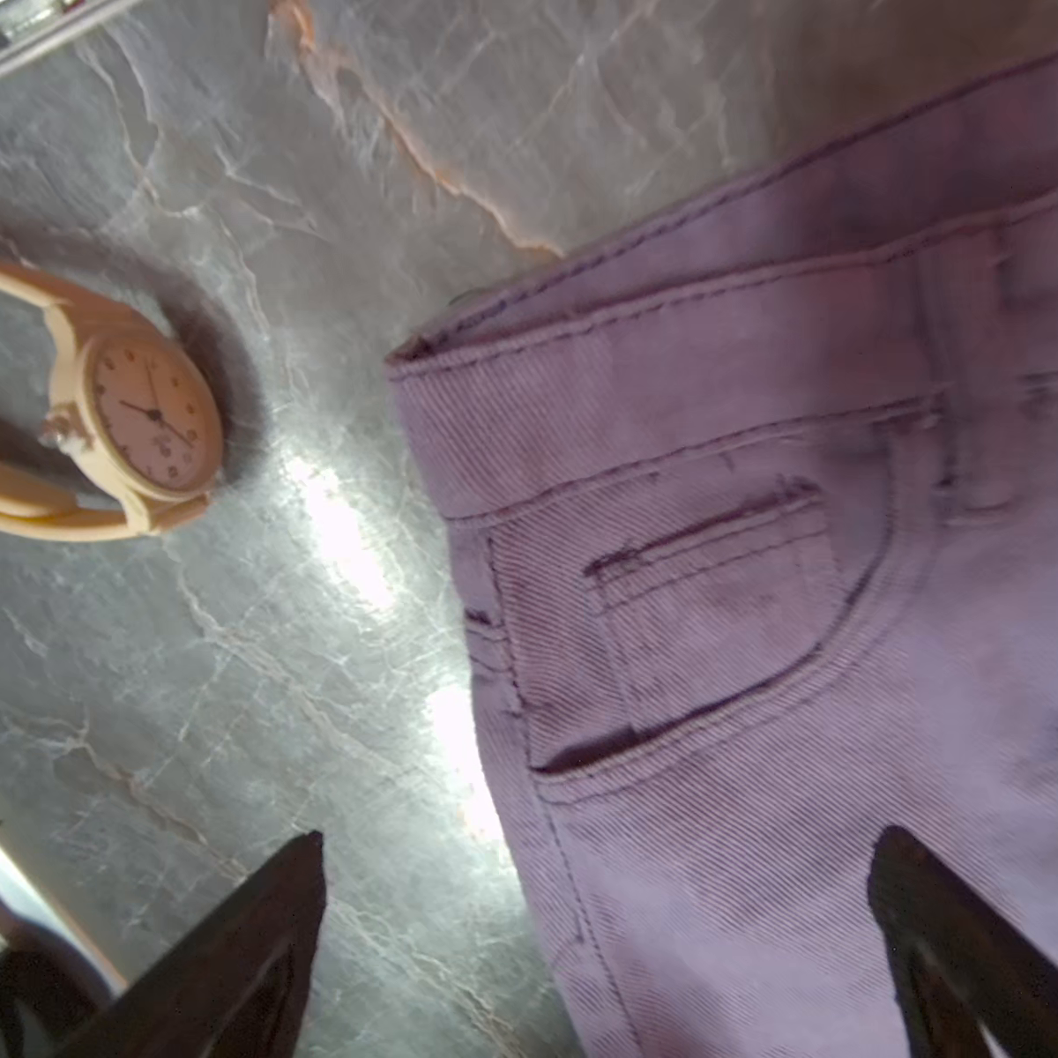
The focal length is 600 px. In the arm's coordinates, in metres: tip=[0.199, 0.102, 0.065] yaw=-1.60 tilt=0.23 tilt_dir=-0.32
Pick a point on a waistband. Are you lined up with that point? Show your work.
Waistband: at (1013, 204)
Where the gripper would land: (578, 695)
Gap right in the picture ≈ 0.090 m
Gap up in the picture ≈ 0.103 m
Picture right, in the arm's axes = (cos(yaw), sin(yaw)) = (cos(-1.60), sin(-1.60)) = (-0.029, -1.000)
Picture up, in the arm's axes = (-sin(yaw), cos(yaw)) = (1.000, -0.029)
Move = gap right × picture right + gap up × picture up = 0.090 × (-0.029, -1.000) + 0.103 × (1.000, -0.029) = (0.100, -0.093) m
Goal = tip + move = (0.199, 0.102) + (0.100, -0.093) = (0.299, 0.009) m
Length of the move = √(0.100² + (-0.093)²) = 0.137 m
Lined up (within 0.02 m)? 0.137 ≥ 0.02, so no
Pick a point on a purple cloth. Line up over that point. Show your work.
Purple cloth: at (936, 475)
Where the gripper would land: (578, 695)
Gap right in the picture ≈ 0.077 m
Gap up in the picture ≈ 0.051 m
Picture right, in the arm's axes = (cos(yaw), sin(yaw)) = (cos(-1.60), sin(-1.60)) = (-0.029, -1.000)
Picture up, in the arm's axes = (-sin(yaw), cos(yaw)) = (1.000, -0.029)
Move = gap right × picture right + gap up × picture up = 0.077 × (-0.029, -1.000) + 0.051 × (1.000, -0.029) = (0.049, -0.078) m
Goal = tip + move = (0.199, 0.102) + (0.049, -0.078) = (0.248, 0.024) m
Length of the move = √(0.049² + (-0.078)²) = 0.092 m
Lined up to begin with (within 0.02 m)? 0.092 ≥ 0.02, so no
